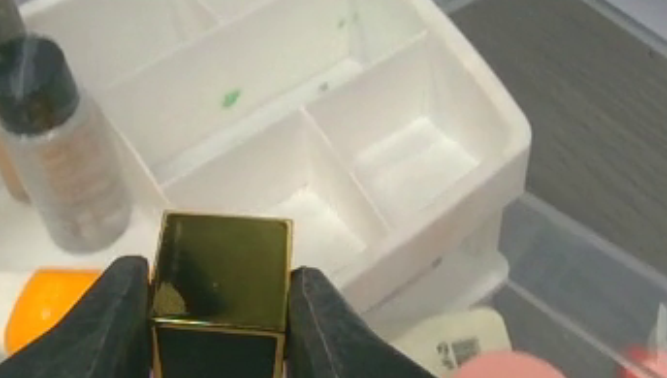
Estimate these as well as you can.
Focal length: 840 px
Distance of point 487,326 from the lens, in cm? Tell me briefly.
The distance from the camera to point 487,326 is 36.9 cm.
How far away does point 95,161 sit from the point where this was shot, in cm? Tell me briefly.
Point 95,161 has a depth from the camera of 29.9 cm.
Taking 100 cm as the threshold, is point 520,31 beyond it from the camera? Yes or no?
No
